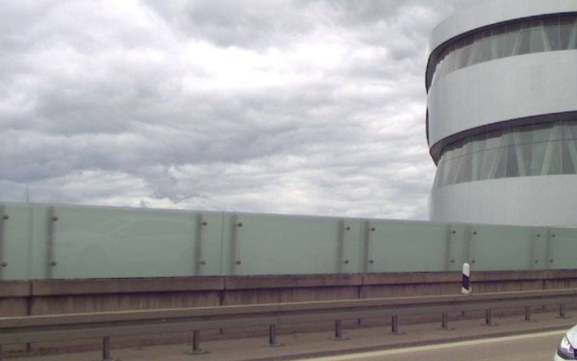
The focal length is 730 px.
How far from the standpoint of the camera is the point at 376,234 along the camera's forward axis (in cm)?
1381

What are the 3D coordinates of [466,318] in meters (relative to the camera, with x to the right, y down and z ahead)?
(3.68, 2.73, 14.67)

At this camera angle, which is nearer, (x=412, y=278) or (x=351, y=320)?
(x=351, y=320)

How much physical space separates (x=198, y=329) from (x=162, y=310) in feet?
6.32

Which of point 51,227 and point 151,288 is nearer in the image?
point 51,227

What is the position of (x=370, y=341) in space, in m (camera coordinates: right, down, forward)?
(1.28, 2.40, 11.13)

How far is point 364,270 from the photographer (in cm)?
1350

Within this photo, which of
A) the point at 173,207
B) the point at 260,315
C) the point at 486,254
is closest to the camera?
the point at 260,315

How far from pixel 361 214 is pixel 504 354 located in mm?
4225

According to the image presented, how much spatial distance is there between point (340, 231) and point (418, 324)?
7.43ft

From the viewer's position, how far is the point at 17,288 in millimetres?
9826

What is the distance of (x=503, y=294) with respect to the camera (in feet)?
46.0

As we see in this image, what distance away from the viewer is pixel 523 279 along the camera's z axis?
1651cm

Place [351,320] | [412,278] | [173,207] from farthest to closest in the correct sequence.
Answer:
[412,278]
[351,320]
[173,207]

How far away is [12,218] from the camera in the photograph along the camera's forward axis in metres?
9.94

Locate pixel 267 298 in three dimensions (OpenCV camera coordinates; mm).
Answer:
(-332, 1928, 12289)

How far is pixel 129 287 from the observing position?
10821 mm

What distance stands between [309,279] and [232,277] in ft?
5.13

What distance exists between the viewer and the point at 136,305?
9.50m

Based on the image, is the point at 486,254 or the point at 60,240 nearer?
the point at 60,240

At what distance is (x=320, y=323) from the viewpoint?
12937 mm

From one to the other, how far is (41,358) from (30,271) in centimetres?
123

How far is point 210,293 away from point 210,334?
62cm
